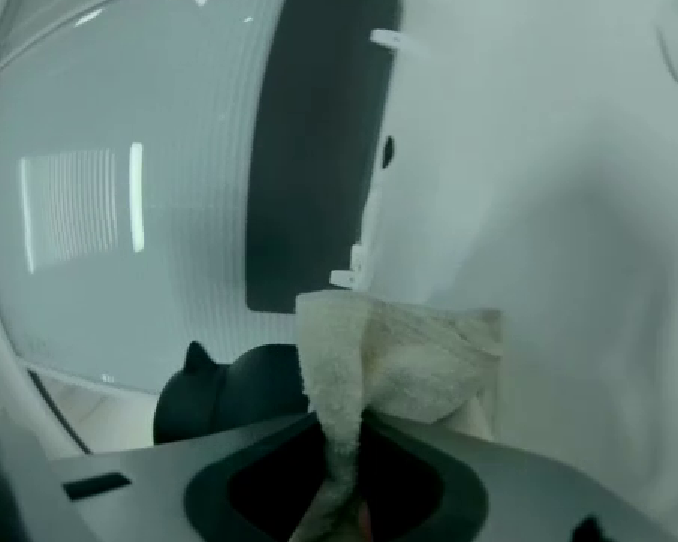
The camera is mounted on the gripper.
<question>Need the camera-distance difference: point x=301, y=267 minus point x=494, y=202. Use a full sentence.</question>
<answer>The distance from the camera to point x=301, y=267 minus the distance to point x=494, y=202 comes out to 37.8 centimetres.</answer>
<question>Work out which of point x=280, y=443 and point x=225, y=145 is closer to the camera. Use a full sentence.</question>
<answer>Of point x=280, y=443 and point x=225, y=145, the camera is closer to point x=280, y=443.</answer>
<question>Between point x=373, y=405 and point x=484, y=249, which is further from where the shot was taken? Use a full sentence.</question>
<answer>Checking point x=484, y=249 against point x=373, y=405, the farther from the camera turns out to be point x=484, y=249.</answer>
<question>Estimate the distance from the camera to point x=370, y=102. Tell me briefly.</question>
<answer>Point x=370, y=102 is at a depth of 41.9 centimetres.</answer>
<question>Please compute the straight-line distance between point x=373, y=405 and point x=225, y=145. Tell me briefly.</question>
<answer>The distance of point x=373, y=405 from point x=225, y=145 is about 56.3 centimetres.</answer>
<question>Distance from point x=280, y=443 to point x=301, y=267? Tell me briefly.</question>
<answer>From point x=301, y=267 to point x=280, y=443 it is 46.1 centimetres.</answer>
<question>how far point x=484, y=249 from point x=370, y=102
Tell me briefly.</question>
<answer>The distance from point x=484, y=249 to point x=370, y=102 is 43.2 centimetres.</answer>
